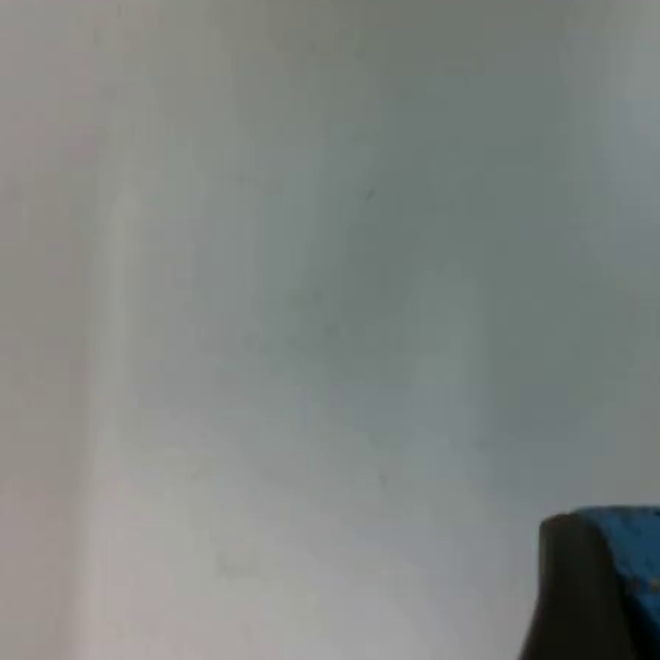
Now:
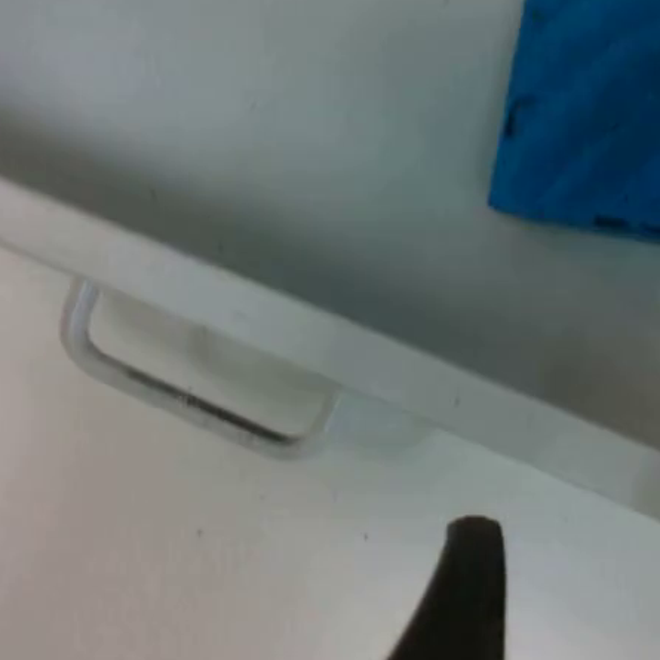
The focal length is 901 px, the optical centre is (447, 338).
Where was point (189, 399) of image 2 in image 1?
out of view
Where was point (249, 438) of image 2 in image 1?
out of view
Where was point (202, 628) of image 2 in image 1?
out of view
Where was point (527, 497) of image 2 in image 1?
out of view
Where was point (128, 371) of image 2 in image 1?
out of view
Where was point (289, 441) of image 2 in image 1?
out of view
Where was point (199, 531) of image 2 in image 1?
out of view
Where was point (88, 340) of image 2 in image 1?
out of view
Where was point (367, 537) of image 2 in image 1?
out of view
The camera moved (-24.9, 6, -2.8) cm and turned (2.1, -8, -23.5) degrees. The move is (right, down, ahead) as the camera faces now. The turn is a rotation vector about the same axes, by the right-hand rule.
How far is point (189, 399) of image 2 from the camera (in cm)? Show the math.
Same point in image 1: out of view, so can't triangulate
Depth by eye ≈ 24.4 cm
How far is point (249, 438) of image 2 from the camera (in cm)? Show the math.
Same point in image 1: out of view, so can't triangulate
Depth by eye ≈ 24.2 cm
